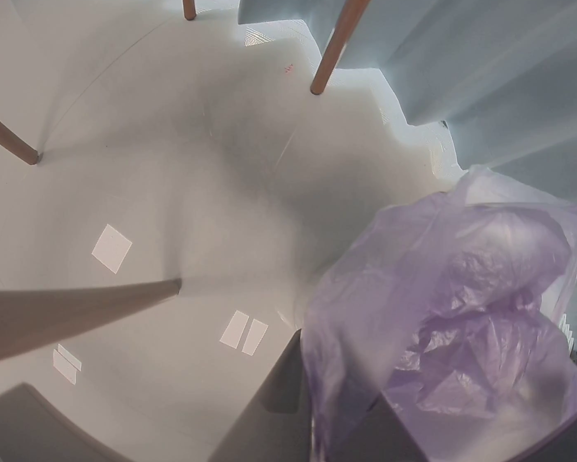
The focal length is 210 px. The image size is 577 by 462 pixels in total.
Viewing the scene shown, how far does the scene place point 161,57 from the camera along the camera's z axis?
309 mm

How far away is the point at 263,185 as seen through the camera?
1.078ft

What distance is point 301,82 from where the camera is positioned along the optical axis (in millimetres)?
358

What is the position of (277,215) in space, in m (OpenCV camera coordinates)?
(-0.017, -0.024, 0.329)

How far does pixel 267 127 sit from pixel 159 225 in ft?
0.760

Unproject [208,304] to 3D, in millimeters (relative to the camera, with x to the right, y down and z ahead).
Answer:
(-116, 106, 296)

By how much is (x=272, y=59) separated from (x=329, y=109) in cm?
16.1

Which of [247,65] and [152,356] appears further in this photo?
[247,65]

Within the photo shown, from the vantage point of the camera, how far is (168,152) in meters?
0.304

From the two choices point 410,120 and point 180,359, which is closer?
point 180,359

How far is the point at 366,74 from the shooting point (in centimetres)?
38.3

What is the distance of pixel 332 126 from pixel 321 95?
73 millimetres

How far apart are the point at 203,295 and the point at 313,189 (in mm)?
234

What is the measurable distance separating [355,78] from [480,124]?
282 mm

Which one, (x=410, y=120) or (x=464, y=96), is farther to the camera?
(x=410, y=120)

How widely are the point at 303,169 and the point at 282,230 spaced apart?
10.7 centimetres

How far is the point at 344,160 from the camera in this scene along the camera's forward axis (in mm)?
358

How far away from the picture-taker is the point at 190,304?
11.43 inches

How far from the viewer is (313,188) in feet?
1.127

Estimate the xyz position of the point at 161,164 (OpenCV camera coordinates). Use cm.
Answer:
(-20.1, -10.1, 30.1)

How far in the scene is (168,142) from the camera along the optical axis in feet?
1.001
